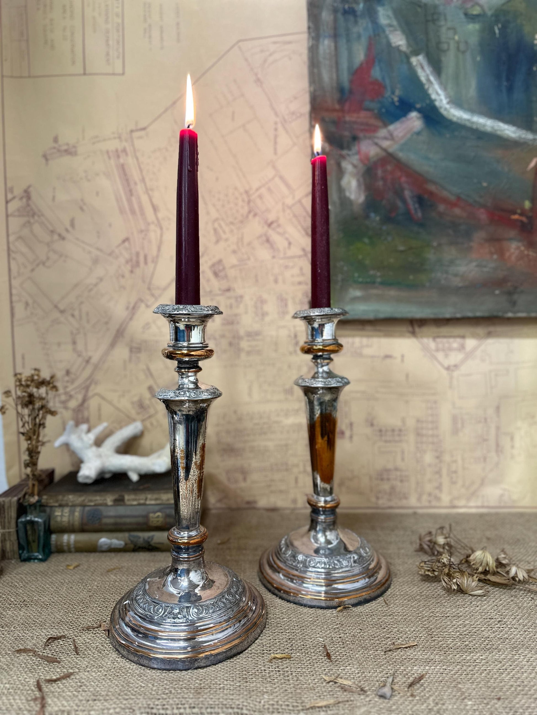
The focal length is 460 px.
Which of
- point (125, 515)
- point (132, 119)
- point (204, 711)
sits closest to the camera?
point (204, 711)

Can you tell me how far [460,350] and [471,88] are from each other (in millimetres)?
530

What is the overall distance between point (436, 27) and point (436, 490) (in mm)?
954

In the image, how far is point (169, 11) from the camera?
955 mm

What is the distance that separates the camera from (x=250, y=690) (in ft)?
1.65

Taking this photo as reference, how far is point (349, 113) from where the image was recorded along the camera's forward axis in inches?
36.9

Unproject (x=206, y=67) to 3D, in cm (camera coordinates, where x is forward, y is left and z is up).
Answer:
(96, 13, 60)

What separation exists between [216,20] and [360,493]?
1045 mm

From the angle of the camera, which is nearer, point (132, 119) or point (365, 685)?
point (365, 685)

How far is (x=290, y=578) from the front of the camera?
0.69m

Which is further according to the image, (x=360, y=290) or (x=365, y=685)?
(x=360, y=290)

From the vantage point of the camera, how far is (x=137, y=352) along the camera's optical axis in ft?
3.28

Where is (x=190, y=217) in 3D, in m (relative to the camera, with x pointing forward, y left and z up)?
(0.56, 0.09, 0.17)

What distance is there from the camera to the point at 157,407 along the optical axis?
3.30 ft

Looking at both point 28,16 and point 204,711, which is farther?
point 28,16

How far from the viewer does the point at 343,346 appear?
2.78 feet

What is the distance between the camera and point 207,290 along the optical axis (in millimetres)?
997

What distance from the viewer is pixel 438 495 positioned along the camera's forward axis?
101cm

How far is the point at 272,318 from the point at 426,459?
456 mm

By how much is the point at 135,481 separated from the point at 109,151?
69 centimetres

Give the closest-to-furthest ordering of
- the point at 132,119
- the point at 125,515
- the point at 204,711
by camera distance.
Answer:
the point at 204,711
the point at 125,515
the point at 132,119

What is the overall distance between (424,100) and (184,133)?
0.62 metres

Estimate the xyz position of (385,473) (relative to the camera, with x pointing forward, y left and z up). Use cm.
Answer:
(101, -25, -25)
